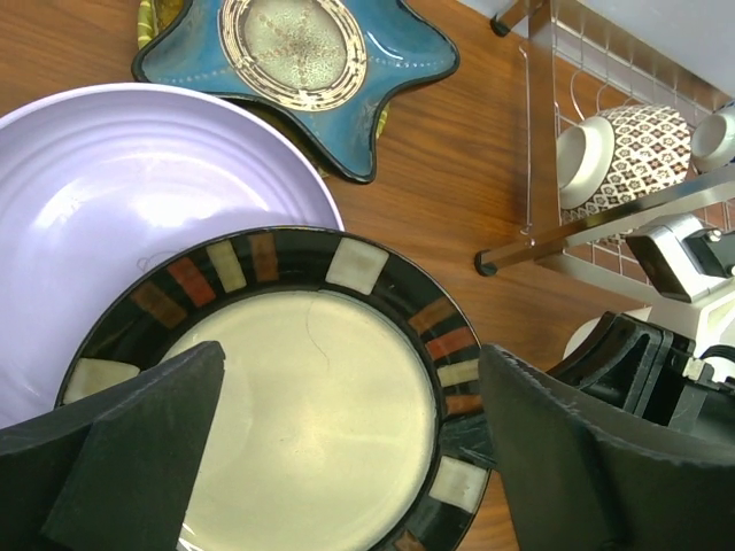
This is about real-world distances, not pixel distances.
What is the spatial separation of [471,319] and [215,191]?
0.749ft

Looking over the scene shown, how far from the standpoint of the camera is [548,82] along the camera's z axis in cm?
39.1

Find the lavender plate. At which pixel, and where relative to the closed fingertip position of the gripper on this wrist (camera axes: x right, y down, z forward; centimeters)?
(126, 195), offset (-13.2, -7.2, 10.3)

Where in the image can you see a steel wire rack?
(551, 230)

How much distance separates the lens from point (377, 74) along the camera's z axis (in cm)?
32.8

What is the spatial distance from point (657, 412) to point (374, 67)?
284mm

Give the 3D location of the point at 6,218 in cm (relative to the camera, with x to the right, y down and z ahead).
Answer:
(-18.2, -3.0, 21.9)

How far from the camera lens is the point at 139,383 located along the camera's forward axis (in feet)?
0.335

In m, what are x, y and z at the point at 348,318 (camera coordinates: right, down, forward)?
(-0.015, 0.022, 0.249)

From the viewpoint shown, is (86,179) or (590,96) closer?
(86,179)

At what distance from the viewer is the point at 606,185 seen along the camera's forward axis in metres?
0.327

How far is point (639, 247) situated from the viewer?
23.8cm

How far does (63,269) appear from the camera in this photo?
9.22 inches

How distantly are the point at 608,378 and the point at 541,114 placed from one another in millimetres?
261

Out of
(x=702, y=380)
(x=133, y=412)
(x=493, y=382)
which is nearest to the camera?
(x=133, y=412)

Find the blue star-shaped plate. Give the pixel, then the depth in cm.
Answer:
(293, 57), 30.4 cm

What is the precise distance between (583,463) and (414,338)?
176mm

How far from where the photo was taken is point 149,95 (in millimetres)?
220

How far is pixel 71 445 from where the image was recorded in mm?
73

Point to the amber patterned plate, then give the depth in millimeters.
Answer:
(310, 402), 247 millimeters

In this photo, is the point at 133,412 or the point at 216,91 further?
the point at 216,91
